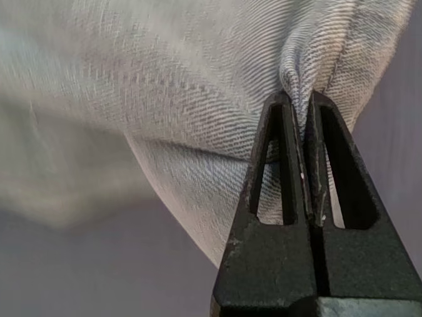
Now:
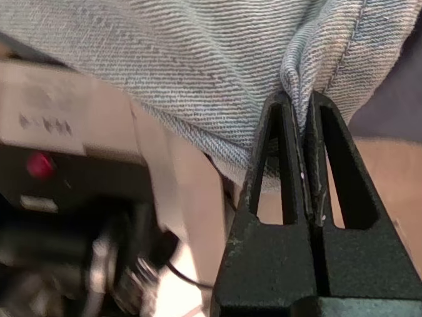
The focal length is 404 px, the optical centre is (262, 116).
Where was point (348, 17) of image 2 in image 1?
moved
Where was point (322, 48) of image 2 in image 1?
moved
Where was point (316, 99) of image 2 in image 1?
on the gripper
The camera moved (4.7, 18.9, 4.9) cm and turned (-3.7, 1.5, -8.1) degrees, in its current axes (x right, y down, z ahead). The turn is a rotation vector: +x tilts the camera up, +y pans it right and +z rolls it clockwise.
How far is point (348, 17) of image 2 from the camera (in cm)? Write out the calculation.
Match in image 1: it moved, so can't triangulate
Depth by eye ≈ 12.7 cm
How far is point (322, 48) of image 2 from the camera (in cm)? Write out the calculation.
Match in image 1: it moved, so can't triangulate
Depth by eye ≈ 12.4 cm
